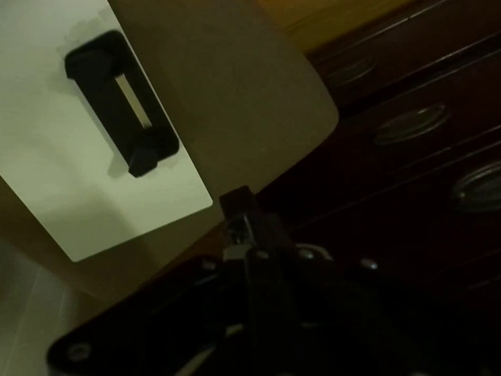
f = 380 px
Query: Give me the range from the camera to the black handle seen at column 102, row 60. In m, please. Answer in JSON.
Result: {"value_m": 0.348}
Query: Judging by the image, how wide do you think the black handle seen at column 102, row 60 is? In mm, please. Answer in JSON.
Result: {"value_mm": 60}
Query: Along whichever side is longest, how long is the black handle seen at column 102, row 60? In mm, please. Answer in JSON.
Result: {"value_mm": 129}
